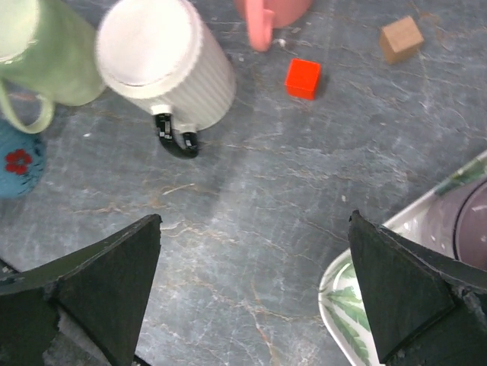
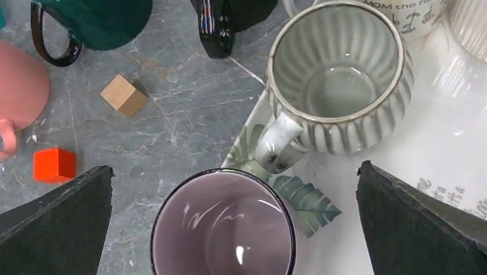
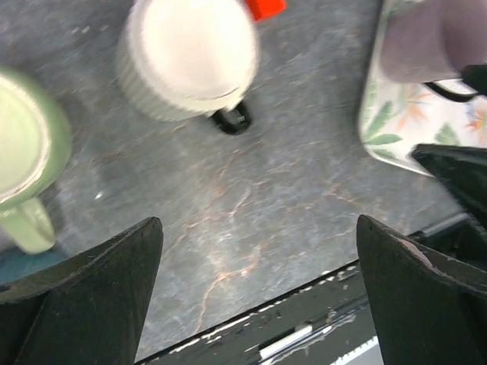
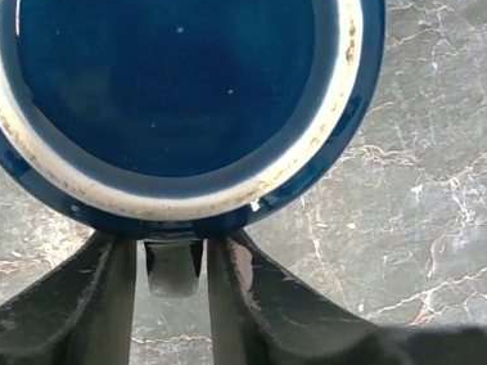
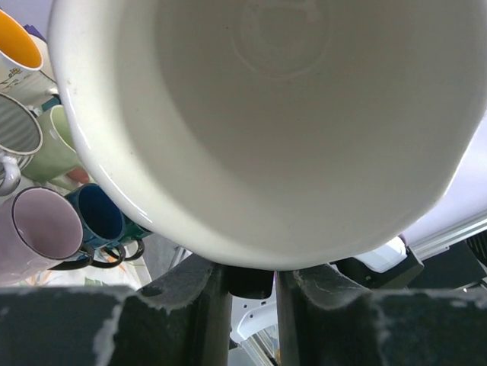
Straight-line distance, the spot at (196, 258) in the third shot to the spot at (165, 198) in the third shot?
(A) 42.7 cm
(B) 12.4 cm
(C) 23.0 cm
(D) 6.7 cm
(D)
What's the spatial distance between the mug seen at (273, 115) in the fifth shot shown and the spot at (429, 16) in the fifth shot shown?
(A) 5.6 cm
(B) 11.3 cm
(A)
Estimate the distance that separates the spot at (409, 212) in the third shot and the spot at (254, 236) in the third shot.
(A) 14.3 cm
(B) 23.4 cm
(B)
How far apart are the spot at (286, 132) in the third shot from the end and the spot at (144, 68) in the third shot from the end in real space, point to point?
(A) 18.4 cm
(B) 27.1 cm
(A)
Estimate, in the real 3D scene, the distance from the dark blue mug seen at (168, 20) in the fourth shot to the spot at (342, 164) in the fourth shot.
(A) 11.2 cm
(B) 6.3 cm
(A)
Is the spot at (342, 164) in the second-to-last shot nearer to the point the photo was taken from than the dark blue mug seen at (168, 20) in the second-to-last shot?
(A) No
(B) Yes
(A)
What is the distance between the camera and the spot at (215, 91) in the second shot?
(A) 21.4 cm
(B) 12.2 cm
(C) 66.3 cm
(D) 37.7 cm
(D)
